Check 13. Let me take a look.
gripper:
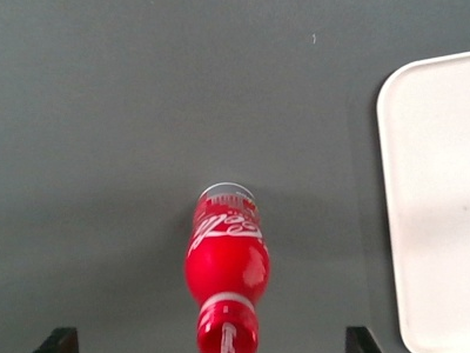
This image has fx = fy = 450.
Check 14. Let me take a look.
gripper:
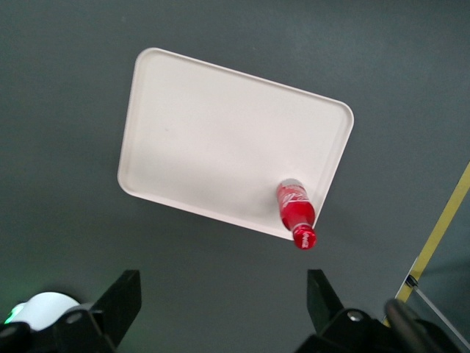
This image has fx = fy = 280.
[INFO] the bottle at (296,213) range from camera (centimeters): 38.1
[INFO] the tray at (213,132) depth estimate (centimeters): 49.8
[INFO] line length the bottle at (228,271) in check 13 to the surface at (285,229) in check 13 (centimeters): 15.2
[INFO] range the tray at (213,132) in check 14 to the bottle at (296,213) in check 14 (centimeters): 21.1
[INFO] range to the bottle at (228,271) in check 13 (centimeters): 23.6
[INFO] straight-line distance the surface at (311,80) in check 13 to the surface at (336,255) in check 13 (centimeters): 14.9
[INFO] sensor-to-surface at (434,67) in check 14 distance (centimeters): 45.7
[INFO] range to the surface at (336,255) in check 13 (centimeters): 38.7
